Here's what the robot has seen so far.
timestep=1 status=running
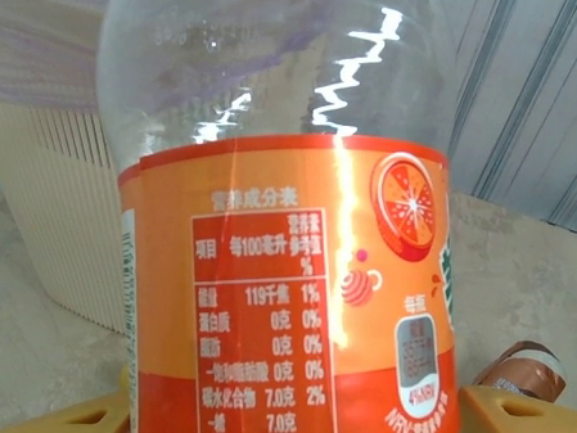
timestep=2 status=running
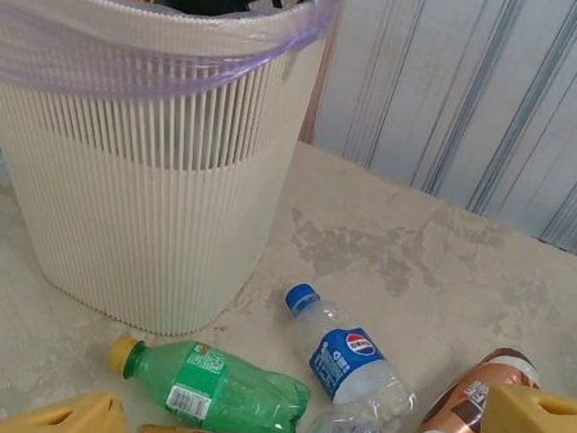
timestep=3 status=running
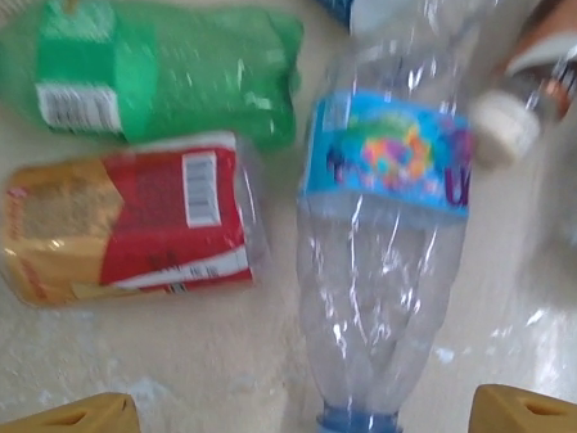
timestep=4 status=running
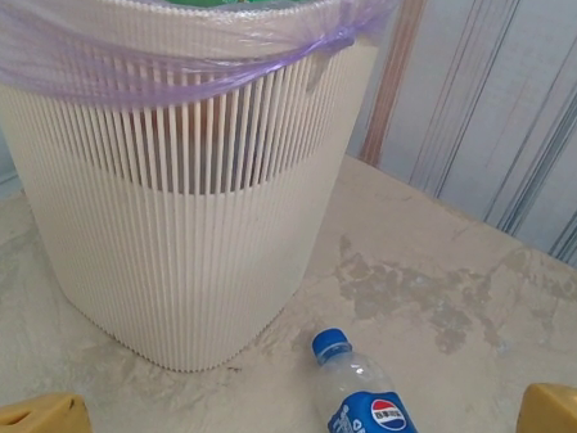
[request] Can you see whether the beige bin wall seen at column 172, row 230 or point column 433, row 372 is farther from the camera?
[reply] point column 433, row 372
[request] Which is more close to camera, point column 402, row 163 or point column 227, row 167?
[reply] point column 227, row 167
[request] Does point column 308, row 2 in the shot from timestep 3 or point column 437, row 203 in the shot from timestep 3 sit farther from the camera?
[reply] point column 308, row 2 in the shot from timestep 3
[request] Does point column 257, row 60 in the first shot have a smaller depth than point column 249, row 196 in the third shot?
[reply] yes
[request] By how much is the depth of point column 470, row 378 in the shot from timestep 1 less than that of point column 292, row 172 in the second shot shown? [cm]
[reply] 23.4 cm
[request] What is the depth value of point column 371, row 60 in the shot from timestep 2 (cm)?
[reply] approximately 72.8 cm
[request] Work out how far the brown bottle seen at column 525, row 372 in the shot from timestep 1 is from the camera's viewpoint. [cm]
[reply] approximately 40.4 cm
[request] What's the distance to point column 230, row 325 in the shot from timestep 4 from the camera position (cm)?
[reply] approximately 38.9 cm
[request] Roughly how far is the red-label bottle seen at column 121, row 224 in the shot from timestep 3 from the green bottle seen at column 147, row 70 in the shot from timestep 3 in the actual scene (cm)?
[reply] approximately 6.1 cm
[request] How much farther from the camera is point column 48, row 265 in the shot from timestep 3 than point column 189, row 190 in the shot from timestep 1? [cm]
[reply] 11.6 cm
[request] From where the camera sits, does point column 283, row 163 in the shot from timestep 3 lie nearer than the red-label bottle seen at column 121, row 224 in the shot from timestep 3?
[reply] no
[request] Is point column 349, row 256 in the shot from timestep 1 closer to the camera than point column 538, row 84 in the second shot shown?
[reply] yes
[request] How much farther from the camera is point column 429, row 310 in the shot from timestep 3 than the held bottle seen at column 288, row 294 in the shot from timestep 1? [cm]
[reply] 12.9 cm
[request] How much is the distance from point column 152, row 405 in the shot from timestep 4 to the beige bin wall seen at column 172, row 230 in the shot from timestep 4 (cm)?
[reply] approximately 17.1 cm
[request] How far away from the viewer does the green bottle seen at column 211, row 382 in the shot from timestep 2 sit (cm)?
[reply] approximately 37.1 cm
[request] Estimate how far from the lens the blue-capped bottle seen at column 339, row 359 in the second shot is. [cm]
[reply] approximately 41.6 cm
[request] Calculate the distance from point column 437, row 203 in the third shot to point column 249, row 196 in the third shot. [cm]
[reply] approximately 7.0 cm
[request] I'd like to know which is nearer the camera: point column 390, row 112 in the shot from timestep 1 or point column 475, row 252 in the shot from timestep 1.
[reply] point column 390, row 112 in the shot from timestep 1
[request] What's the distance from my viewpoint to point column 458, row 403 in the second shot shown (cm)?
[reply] approximately 40.1 cm
